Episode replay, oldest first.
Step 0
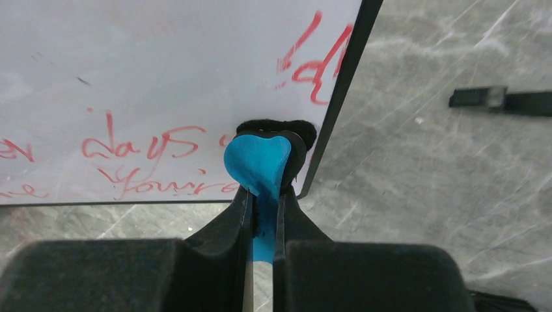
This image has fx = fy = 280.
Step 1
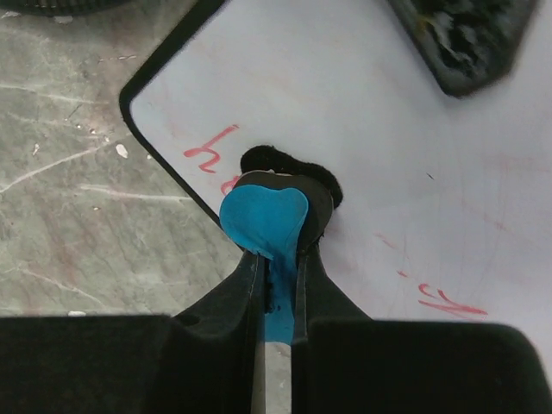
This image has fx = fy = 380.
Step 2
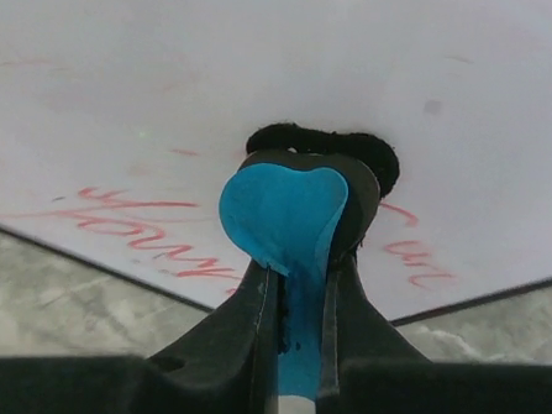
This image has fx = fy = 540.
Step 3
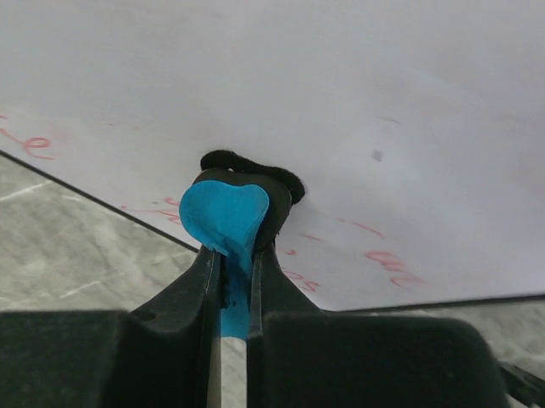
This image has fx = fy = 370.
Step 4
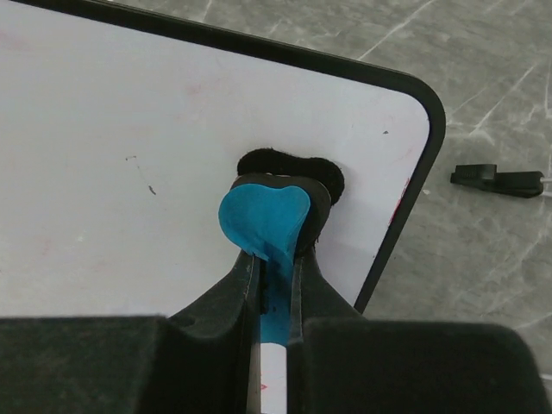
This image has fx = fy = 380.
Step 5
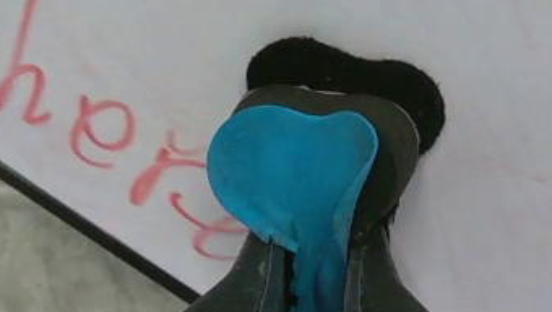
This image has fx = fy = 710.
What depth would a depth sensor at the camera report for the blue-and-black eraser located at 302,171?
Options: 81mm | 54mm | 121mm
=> 121mm
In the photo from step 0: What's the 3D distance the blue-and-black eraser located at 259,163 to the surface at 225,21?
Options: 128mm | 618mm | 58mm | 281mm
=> 58mm
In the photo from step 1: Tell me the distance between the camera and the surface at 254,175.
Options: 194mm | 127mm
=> 127mm
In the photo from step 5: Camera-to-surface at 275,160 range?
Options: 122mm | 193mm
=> 122mm
